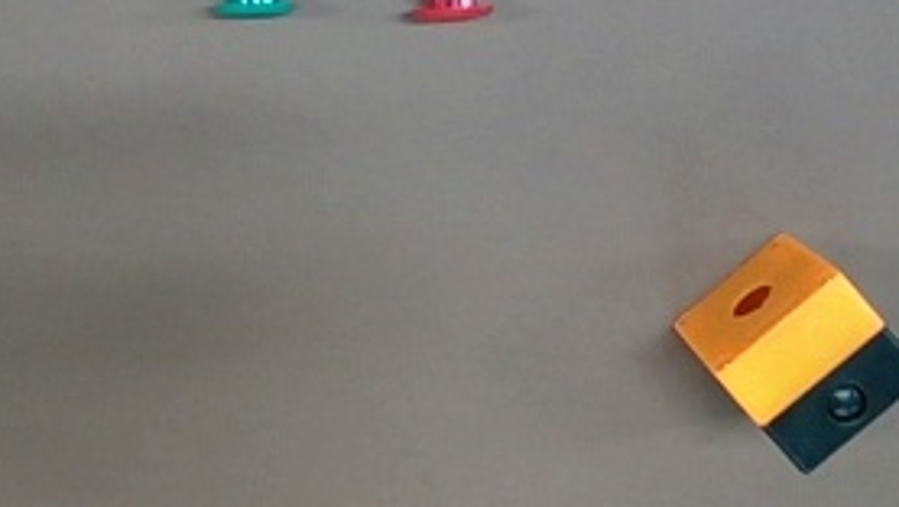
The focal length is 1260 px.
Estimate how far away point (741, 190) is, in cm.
61.5
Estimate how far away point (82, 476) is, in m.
0.64
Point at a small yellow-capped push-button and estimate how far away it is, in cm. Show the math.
Pixel: (787, 336)
Endpoints: (734, 273), (865, 425)
Size in pixels = √((865 - 734)² + (425 - 273)²) = 201 px
True size ≈ 9.1 cm
Distance from the camera = focal length × true size / size in pixels = 1260 × 9.1 / 201 = 57.0 cm
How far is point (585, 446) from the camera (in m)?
0.64
